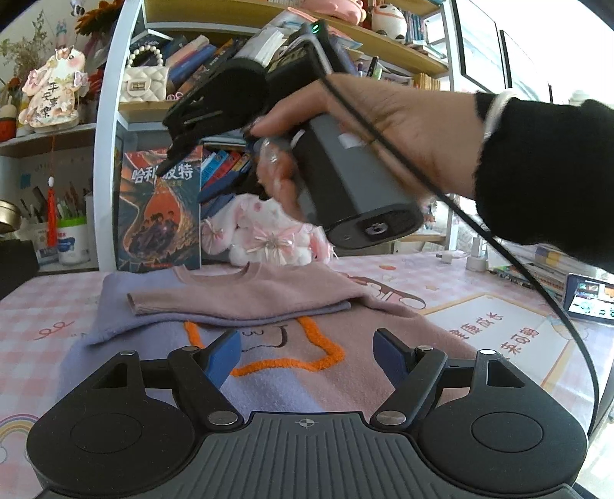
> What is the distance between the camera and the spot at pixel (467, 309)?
37.7 cm
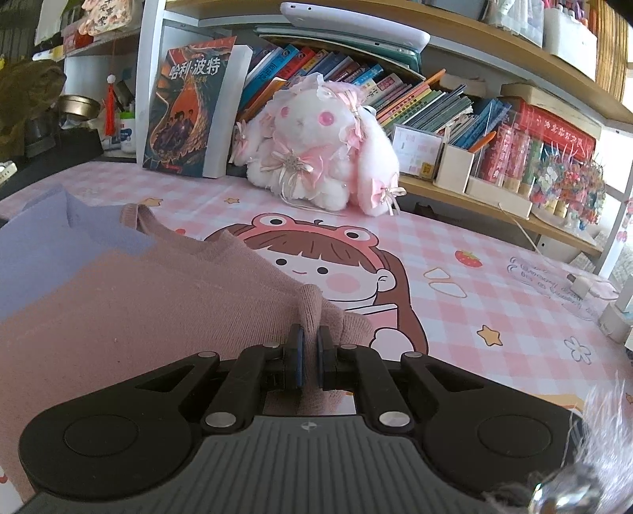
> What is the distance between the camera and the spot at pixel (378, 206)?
35.9 cm
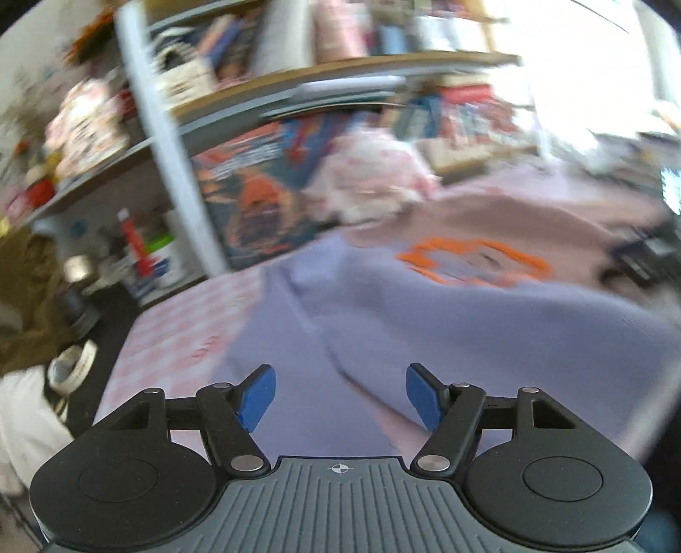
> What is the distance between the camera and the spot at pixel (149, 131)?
42.8 cm
